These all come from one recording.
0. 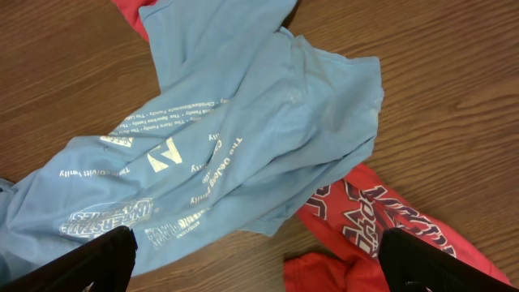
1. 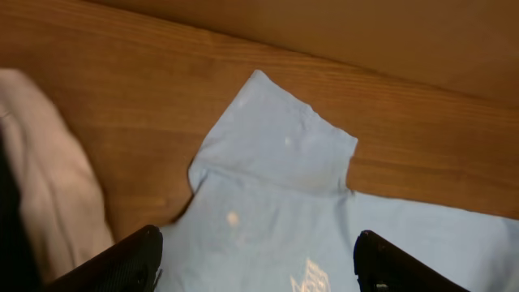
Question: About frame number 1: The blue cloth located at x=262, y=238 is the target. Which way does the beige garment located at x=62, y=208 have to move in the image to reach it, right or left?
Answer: Right

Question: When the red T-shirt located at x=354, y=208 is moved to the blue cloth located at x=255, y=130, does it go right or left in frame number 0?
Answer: Left

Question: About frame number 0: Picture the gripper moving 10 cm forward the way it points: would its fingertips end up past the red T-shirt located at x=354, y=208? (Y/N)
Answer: N

